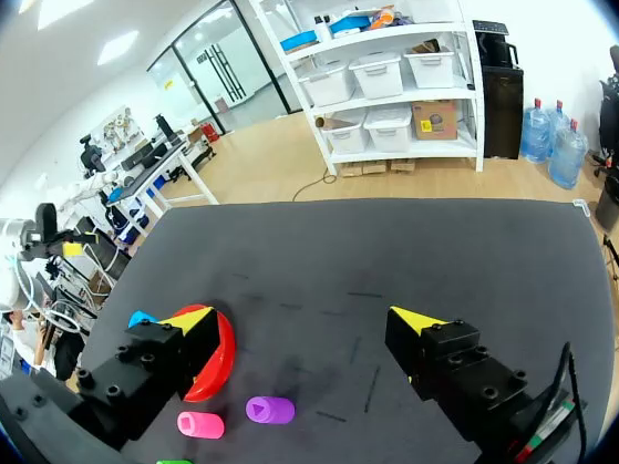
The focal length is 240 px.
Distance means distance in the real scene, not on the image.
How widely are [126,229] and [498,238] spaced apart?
3.792 m

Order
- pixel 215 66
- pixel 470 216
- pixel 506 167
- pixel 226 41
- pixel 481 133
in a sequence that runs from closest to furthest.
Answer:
pixel 470 216, pixel 481 133, pixel 506 167, pixel 226 41, pixel 215 66

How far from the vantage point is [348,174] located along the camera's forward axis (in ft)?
5.241

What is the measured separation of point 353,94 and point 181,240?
1.283 meters

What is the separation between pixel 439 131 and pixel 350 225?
1330 mm

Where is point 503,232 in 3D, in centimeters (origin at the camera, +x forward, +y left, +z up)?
(25.9, -28.7, -0.1)

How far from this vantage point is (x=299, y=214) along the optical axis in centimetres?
45.3

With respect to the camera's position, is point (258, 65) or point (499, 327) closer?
point (499, 327)

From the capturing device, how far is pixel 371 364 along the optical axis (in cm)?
23.1

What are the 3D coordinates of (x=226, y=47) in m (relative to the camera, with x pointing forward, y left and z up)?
(2.588, 1.278, 2.836)

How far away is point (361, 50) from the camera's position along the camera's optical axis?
1248 mm

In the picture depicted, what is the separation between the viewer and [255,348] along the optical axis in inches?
11.69

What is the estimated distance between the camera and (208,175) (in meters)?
2.808

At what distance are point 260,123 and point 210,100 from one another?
1094 millimetres

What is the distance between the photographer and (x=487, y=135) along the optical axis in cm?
111.4

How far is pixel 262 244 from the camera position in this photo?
1.430ft

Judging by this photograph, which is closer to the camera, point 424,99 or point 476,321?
point 476,321

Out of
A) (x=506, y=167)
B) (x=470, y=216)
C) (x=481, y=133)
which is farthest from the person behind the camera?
(x=506, y=167)

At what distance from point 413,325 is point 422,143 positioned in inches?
62.53

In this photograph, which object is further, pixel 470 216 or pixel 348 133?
pixel 348 133

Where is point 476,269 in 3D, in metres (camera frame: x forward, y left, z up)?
(0.248, -0.220, -0.050)

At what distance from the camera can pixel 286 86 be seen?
9.737 ft

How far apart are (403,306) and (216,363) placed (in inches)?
10.36
